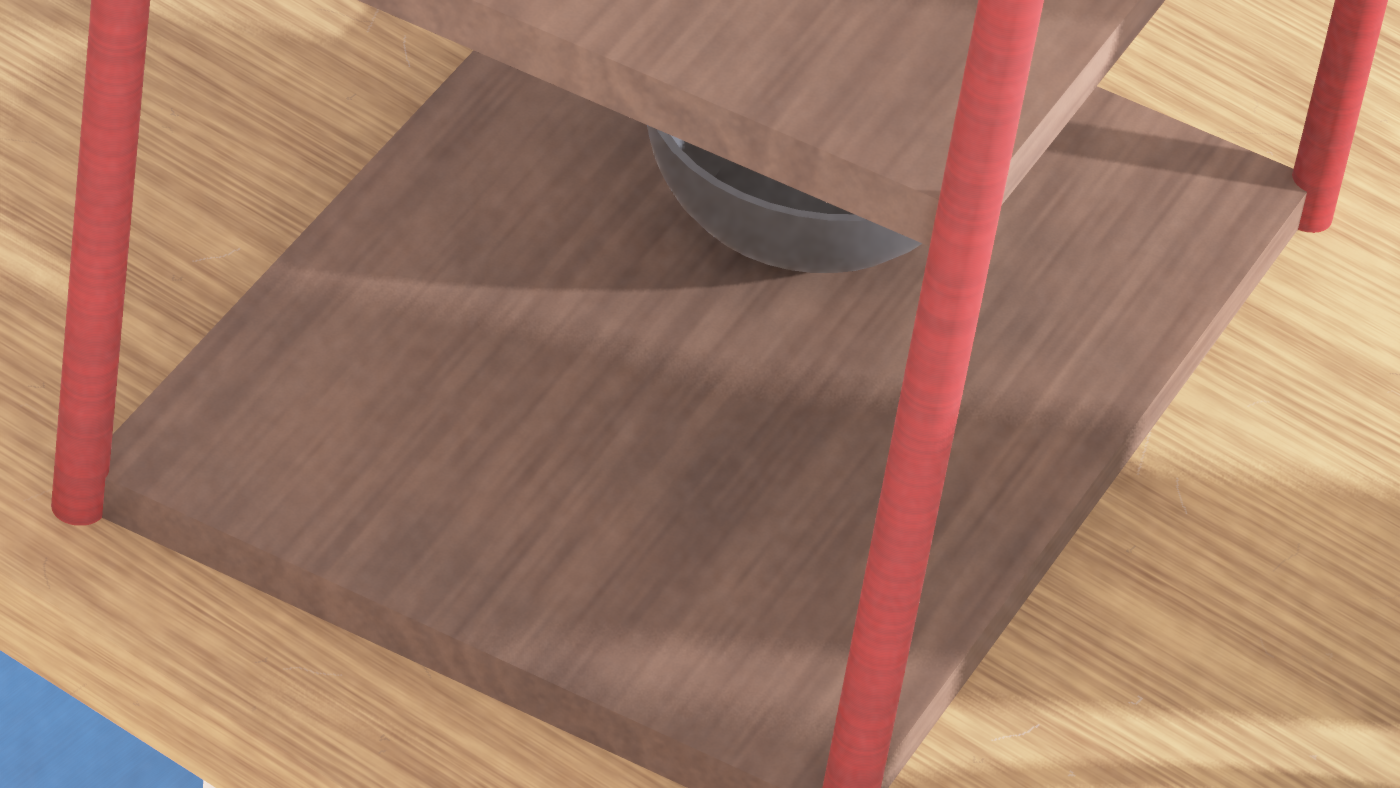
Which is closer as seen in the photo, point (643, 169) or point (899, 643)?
point (899, 643)

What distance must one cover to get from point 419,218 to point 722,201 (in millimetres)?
100

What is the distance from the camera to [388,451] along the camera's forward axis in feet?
6.09

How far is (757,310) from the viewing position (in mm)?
1923

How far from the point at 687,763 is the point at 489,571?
87mm

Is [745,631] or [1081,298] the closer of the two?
[745,631]

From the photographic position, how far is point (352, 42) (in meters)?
2.02

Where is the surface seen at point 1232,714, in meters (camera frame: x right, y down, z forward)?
(0.155, 0.093, 1.840)

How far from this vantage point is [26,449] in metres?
1.86

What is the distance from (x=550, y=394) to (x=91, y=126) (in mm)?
202

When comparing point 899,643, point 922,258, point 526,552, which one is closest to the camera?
point 899,643

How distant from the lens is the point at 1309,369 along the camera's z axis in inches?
77.13

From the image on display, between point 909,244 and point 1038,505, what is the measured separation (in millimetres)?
95

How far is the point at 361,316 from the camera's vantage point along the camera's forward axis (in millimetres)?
1898

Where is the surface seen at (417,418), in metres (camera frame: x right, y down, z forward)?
(-0.083, 0.007, 1.867)

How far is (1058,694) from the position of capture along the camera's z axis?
6.029 ft

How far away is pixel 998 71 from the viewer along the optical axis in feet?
5.18

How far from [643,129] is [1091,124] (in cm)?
14.5

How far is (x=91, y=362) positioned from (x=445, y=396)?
0.414 feet

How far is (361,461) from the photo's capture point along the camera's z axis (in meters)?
1.85

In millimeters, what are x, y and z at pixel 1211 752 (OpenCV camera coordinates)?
(148, 103, 1828)

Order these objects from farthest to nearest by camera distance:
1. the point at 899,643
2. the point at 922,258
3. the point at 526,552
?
1. the point at 922,258
2. the point at 526,552
3. the point at 899,643

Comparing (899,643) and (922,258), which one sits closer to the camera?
(899,643)
